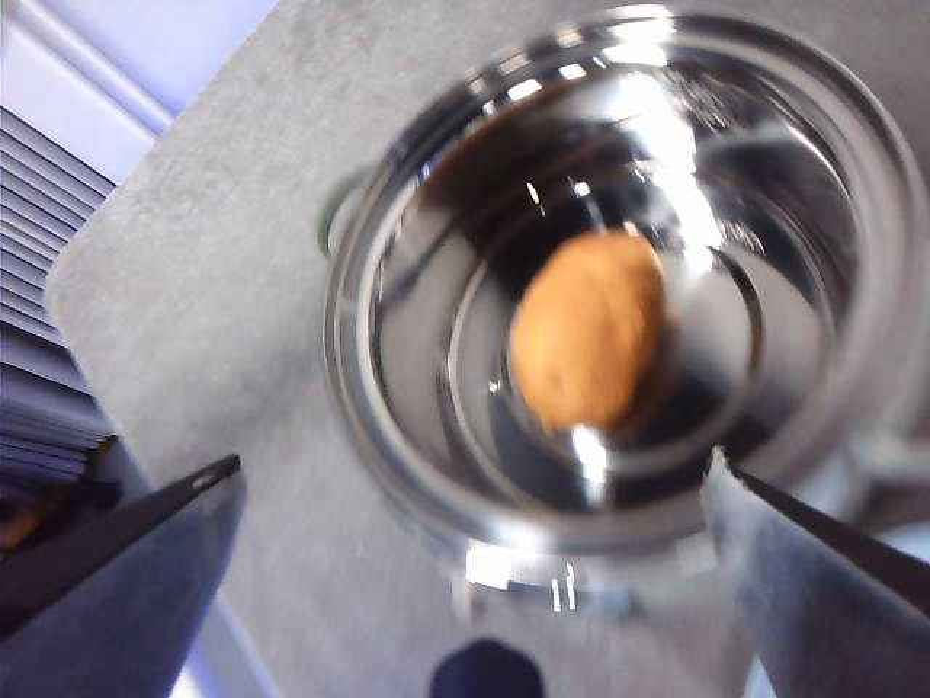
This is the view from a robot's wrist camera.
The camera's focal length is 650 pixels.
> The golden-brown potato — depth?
27.7 centimetres.
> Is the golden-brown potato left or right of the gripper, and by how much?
Right 4.8 centimetres.
